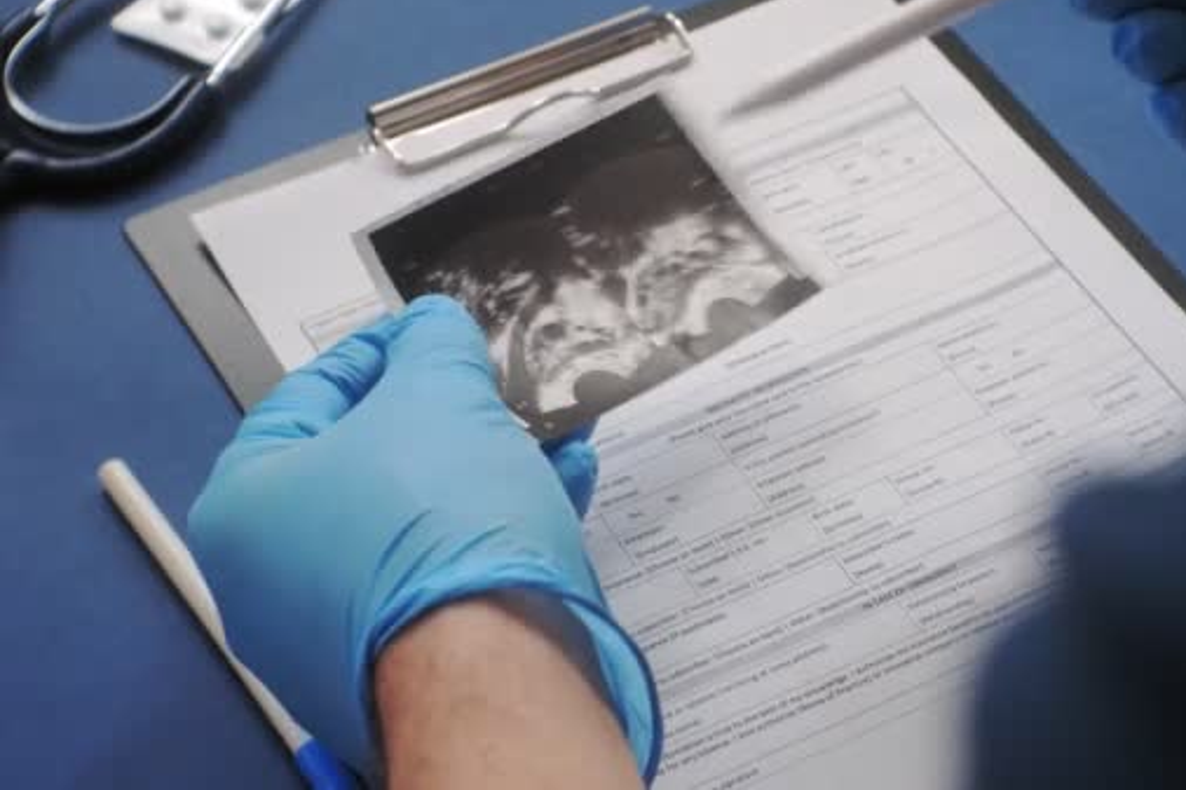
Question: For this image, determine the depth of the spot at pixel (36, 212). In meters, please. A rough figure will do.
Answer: ~0.56 m.

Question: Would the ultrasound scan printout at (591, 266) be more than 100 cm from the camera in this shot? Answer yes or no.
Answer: No.

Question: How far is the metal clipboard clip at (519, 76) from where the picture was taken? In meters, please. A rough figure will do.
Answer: ~0.58 m.

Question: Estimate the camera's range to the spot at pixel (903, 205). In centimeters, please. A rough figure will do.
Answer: ~56 cm.

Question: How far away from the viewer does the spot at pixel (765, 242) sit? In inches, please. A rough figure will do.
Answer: ~21 in.

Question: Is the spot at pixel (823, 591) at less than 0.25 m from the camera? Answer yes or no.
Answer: No.

